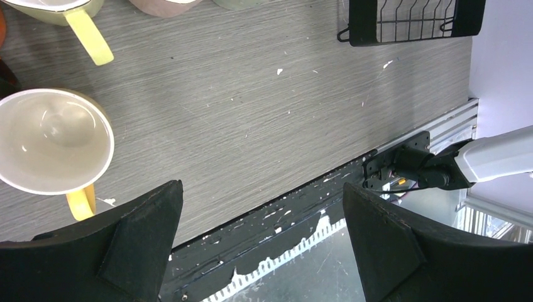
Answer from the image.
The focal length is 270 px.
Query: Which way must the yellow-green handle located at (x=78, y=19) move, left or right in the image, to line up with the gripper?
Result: Right
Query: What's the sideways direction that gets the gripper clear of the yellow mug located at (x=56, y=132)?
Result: Right
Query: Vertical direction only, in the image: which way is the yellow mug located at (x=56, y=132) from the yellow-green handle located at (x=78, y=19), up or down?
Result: Down
